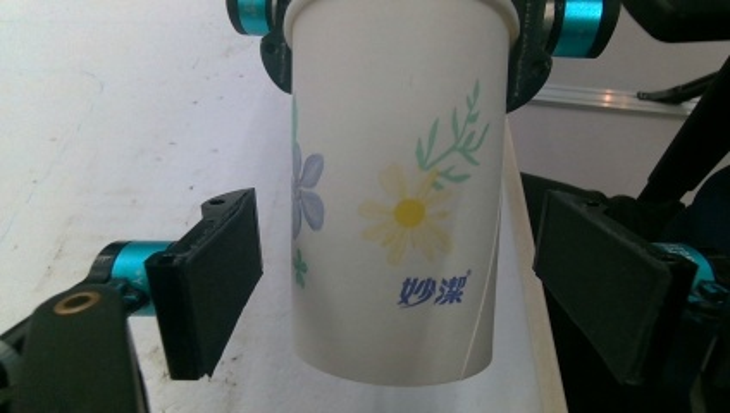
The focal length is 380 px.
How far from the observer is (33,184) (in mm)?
242

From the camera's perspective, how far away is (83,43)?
0.330 metres

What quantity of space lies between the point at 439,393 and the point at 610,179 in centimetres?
101.4

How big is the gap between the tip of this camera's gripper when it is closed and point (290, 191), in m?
0.134

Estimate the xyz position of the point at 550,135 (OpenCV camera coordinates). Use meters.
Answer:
(0.522, -0.201, 1.051)

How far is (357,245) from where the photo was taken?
8.1 cm

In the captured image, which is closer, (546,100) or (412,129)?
(412,129)

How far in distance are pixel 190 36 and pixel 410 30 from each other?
1.065ft

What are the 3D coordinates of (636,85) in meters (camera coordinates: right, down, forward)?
(0.826, -0.369, 1.129)

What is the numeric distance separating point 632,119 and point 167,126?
1247 mm

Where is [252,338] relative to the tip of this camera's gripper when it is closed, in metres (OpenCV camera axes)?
(-0.066, 0.058, 0.072)

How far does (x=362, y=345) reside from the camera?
0.082 m

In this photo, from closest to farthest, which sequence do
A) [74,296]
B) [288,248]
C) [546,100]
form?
[74,296] < [288,248] < [546,100]

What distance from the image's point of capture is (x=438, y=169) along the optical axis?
3.14 inches

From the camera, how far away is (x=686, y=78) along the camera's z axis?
3.737 ft

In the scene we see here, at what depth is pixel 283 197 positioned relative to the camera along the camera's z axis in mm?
232

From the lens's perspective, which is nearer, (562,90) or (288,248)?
(288,248)

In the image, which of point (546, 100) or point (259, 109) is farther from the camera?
point (546, 100)

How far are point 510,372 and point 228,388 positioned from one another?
0.132 m

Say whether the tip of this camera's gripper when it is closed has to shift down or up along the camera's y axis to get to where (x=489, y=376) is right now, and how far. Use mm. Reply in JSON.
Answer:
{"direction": "down", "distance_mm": 72}

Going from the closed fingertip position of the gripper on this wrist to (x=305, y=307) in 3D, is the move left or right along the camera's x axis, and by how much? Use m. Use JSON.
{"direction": "left", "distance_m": 0.024}

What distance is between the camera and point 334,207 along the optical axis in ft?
0.270

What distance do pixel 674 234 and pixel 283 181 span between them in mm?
315

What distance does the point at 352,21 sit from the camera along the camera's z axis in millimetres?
79

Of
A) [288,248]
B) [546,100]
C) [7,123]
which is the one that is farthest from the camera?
[546,100]

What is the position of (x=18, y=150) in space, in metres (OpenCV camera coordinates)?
(-0.242, -0.039, 0.259)

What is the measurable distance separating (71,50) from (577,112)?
3.880 ft
